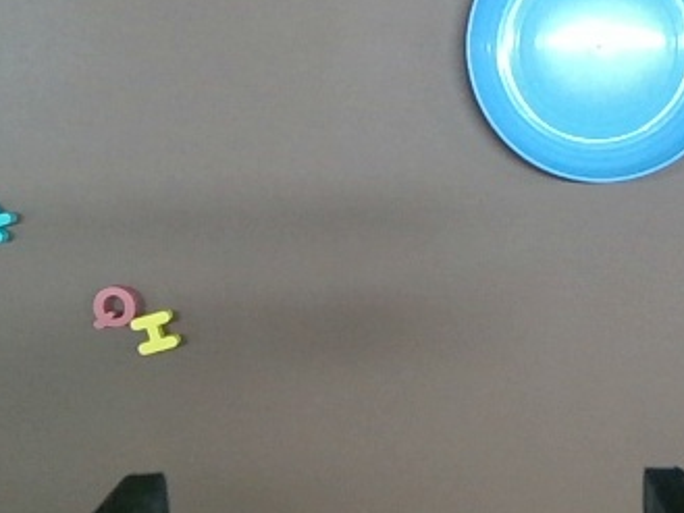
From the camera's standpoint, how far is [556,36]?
1.862 ft

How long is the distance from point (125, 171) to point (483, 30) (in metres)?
0.294

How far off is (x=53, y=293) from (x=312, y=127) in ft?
0.806

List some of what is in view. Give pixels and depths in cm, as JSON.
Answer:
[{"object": "blue plate", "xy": [603, 40], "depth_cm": 56.2}]

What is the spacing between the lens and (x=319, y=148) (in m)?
0.618

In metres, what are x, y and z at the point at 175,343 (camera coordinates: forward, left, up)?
(0.661, 0.127, -0.067)

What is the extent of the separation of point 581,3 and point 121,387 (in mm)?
466

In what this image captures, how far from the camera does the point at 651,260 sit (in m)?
0.592

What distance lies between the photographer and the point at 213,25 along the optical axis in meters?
0.613

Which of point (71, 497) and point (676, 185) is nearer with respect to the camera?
point (676, 185)

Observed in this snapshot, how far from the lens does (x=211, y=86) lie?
62.2 cm

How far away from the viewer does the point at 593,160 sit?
57.3 cm

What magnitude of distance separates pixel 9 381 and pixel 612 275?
1.591 feet

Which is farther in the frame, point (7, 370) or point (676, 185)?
point (7, 370)

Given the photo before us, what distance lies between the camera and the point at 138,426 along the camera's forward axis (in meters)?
0.685

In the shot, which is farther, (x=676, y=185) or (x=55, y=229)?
(x=55, y=229)

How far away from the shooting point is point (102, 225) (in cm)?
65.7

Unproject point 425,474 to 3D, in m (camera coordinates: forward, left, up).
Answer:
(0.654, -0.068, -0.173)
